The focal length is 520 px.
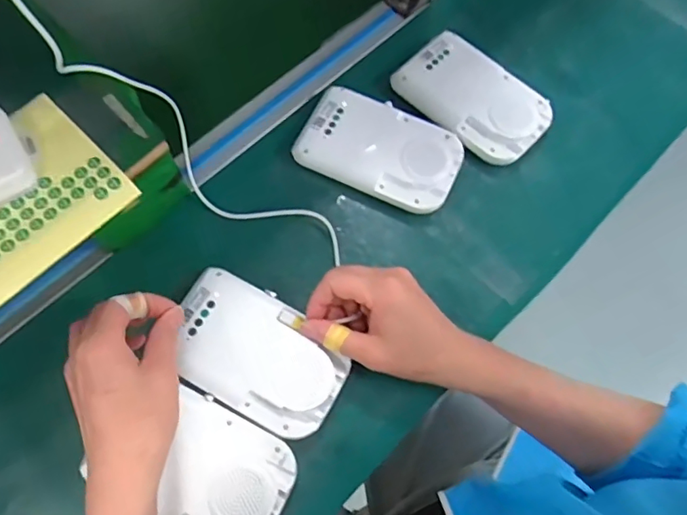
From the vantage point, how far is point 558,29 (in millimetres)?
631

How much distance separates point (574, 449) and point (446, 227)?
21.9cm

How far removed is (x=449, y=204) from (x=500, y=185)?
0.058m

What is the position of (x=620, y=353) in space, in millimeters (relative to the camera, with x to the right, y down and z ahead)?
(1054, 366, 2042)

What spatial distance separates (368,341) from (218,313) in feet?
0.424

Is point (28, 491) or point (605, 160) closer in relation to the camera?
point (28, 491)

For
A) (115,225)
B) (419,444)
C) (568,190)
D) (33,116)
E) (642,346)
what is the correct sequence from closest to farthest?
(33,116) < (115,225) < (568,190) < (419,444) < (642,346)

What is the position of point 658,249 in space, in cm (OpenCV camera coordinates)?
(100.8, -2.6, 172.2)

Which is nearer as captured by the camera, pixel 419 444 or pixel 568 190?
pixel 568 190

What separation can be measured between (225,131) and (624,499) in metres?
0.440

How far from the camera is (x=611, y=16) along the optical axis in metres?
0.606

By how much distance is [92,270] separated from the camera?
464 millimetres

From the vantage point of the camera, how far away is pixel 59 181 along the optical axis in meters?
0.383

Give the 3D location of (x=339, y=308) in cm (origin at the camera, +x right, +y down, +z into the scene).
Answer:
(-0.3, 4.4, 44.8)

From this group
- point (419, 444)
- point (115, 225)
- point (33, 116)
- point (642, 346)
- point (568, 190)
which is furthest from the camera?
point (642, 346)

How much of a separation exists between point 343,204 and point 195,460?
0.855 feet

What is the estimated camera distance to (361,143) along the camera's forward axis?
0.503 m

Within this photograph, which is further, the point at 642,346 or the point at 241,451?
the point at 642,346

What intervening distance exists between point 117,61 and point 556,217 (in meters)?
0.602

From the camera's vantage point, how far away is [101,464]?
12.37 inches

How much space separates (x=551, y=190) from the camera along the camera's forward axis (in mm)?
521

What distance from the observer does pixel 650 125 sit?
0.538 metres

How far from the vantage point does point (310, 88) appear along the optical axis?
21.24 inches
